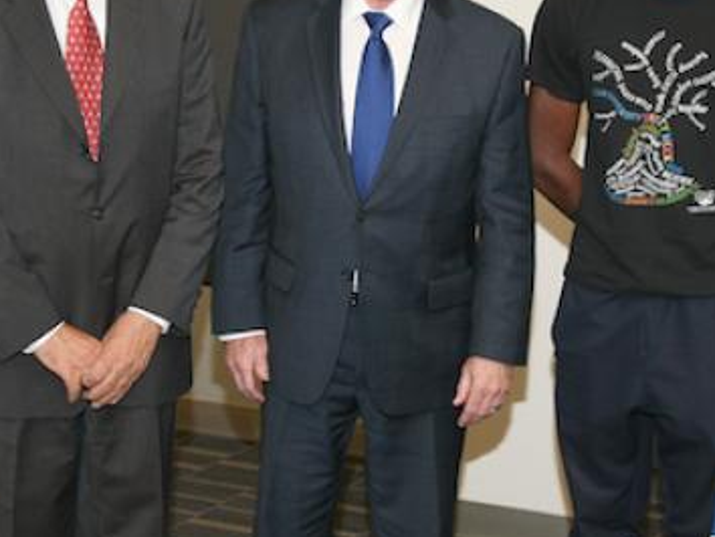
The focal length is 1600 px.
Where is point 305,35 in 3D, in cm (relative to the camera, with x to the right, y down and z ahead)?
(-10, -47, 318)

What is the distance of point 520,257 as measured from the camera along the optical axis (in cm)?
318

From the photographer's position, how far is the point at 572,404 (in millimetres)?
3276

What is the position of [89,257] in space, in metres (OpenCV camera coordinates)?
(-0.52, -0.02, 3.07)

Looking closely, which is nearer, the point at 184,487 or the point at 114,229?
the point at 114,229

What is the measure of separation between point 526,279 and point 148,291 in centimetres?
75

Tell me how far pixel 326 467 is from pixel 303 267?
421mm

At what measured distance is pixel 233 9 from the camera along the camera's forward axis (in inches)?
214

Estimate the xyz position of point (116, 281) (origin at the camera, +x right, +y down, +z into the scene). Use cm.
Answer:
(-47, 3, 312)

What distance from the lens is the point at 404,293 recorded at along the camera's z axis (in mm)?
3146

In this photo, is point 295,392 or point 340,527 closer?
point 295,392

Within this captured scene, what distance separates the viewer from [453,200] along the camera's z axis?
10.3 feet

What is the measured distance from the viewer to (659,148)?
3.14 meters

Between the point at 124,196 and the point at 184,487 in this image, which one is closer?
the point at 124,196

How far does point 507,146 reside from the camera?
3.17 metres

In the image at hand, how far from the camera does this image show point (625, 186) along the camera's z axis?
3173 mm

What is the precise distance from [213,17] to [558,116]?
2317mm

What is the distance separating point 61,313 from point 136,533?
1.62ft

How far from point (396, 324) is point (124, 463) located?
61cm

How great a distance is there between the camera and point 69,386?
305 centimetres

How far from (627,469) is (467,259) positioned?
54 cm
